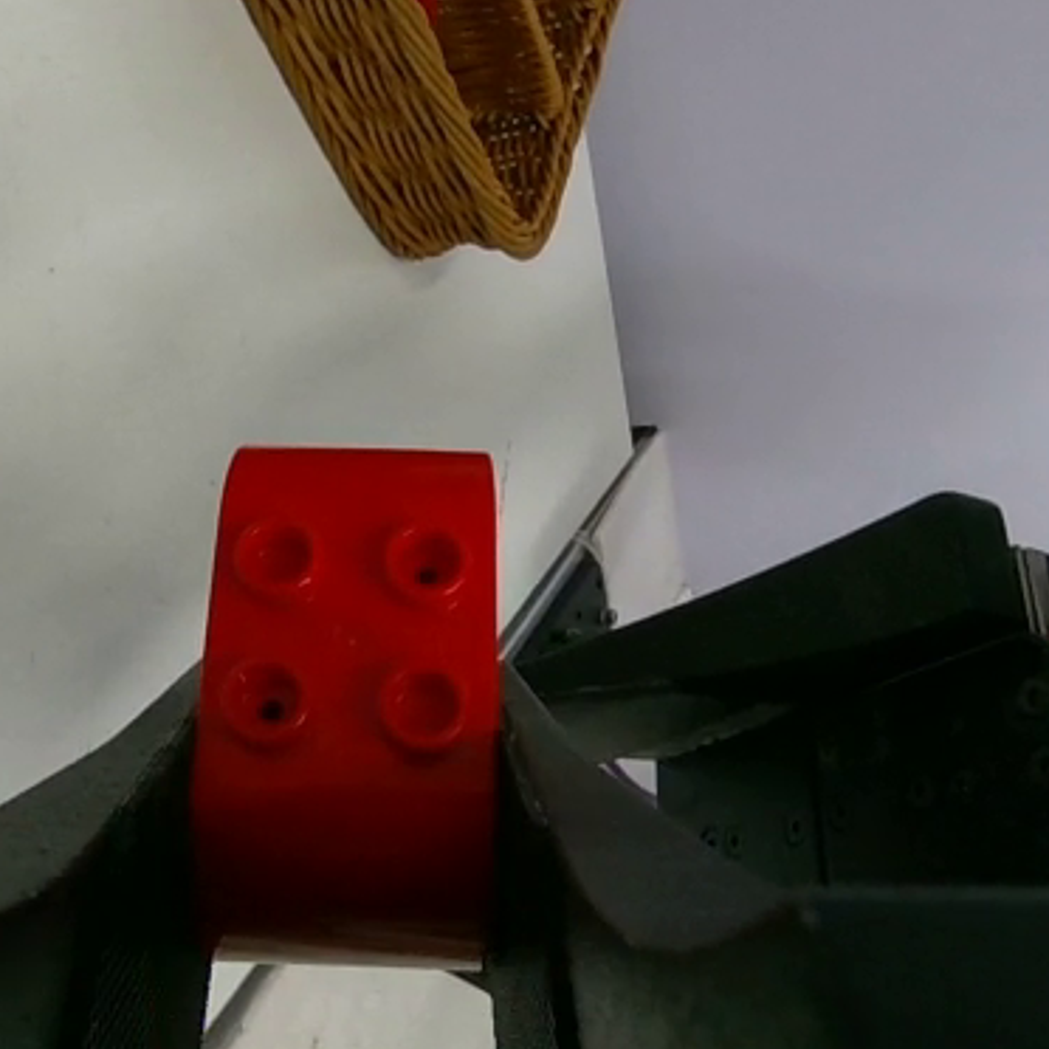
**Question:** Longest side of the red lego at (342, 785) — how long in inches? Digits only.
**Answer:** 2.2

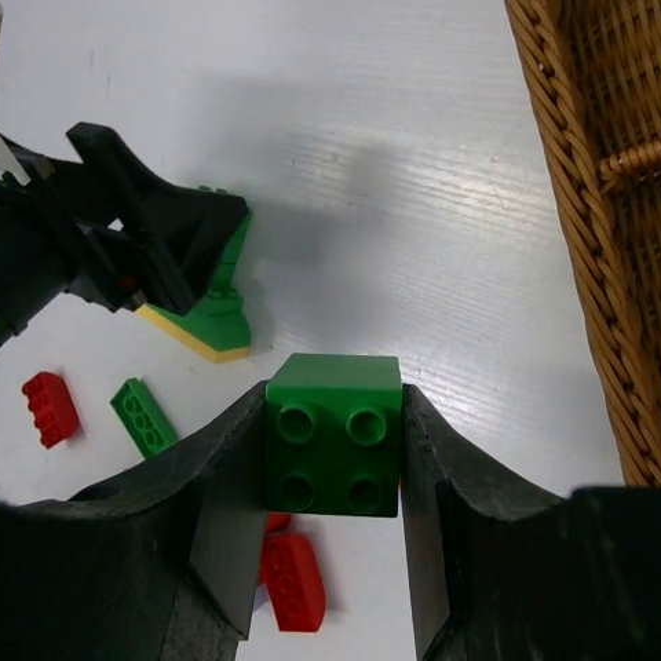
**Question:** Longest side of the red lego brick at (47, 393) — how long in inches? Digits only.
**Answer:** 2.5

